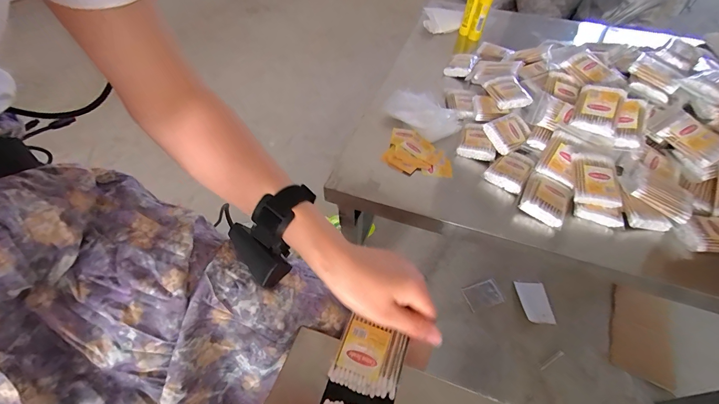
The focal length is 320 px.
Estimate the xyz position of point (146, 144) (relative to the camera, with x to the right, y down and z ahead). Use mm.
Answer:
(-930, -253, 1387)

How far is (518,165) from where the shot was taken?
473mm

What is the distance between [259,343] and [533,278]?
79.8 cm

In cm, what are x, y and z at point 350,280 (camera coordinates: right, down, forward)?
(-0.8, 6.8, 27.7)

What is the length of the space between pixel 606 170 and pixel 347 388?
429 millimetres

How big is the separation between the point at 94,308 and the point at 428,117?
48.5cm

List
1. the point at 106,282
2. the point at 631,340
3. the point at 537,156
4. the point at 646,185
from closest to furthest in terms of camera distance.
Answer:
1. the point at 106,282
2. the point at 646,185
3. the point at 537,156
4. the point at 631,340

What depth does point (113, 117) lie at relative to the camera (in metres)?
1.337

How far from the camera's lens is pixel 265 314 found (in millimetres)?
308

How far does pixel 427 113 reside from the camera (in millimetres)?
543

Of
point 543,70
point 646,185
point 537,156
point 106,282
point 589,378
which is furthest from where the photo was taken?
point 589,378

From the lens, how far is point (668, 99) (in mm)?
489

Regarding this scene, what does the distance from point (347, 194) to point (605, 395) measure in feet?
2.538

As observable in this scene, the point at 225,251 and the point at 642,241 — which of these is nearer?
the point at 225,251

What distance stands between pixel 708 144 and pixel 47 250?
2.504 ft

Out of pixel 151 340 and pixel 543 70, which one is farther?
pixel 543 70

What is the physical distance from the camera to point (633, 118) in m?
0.454

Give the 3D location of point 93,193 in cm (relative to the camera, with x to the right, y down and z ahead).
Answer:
(-25.2, -0.8, 30.1)

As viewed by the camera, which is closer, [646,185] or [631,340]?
[646,185]

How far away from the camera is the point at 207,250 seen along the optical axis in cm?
32.1

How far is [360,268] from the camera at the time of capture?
284 millimetres

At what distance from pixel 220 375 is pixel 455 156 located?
424 mm

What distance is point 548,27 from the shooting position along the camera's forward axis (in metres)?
0.807
